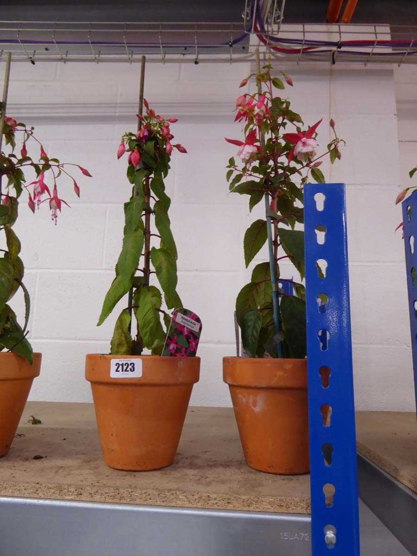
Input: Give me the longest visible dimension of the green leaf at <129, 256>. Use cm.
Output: 9.3 cm.
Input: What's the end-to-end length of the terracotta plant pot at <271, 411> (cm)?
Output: 18.8 cm.
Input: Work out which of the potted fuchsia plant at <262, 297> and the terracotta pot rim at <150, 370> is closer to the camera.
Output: The terracotta pot rim.
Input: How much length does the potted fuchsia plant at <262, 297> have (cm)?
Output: 70.5 cm.
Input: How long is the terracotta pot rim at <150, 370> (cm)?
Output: 18.3 cm.
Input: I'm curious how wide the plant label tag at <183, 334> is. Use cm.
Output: 5.4 cm.
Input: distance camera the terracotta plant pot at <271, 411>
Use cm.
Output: 87.9 cm.
